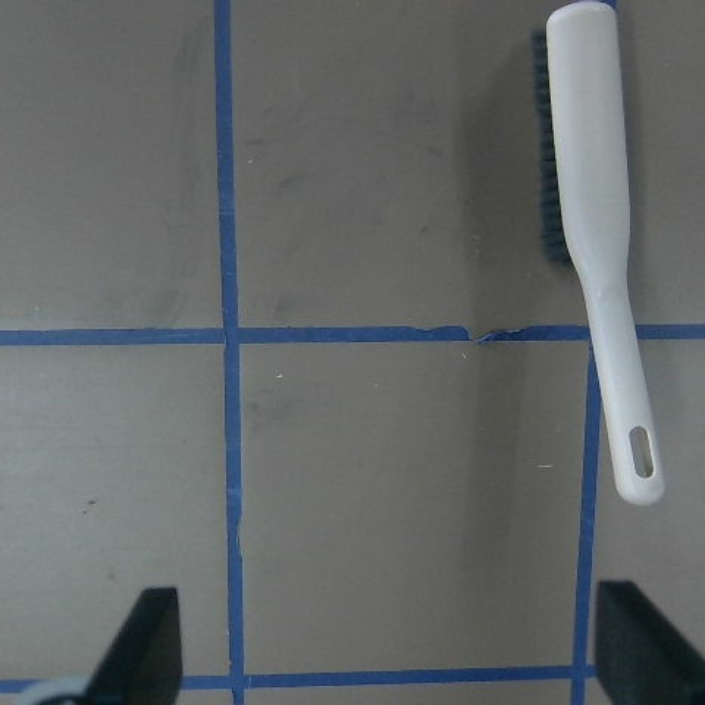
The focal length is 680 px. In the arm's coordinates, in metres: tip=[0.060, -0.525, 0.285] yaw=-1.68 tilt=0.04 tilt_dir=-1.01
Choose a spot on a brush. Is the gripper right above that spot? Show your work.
Brush: pixel (583, 153)
Going straight down, the gripper lands at: (340, 412)
Error right in the picture ≈ 0.133 m
Error up in the picture ≈ 0.151 m
Picture right, in the arm's axes = (cos(yaw), sin(yaw)) = (cos(-1.68), sin(-1.68)) = (-0.109, -0.994)
Picture up, in the arm's axes = (-sin(yaw), cos(yaw)) = (0.994, -0.109)
Move = error right × picture right + error up × picture up = 0.133 × (-0.109, -0.994) + 0.151 × (0.994, -0.109) = (0.136, -0.149) m
Goal = tip + move = (0.060, -0.525) + (0.136, -0.149) = (0.196, -0.674) m
Length of the move = √(0.136² + (-0.149)²) = 0.202 m
Lined up (within 0.02 m)? 0.202 ≥ 0.02, so no
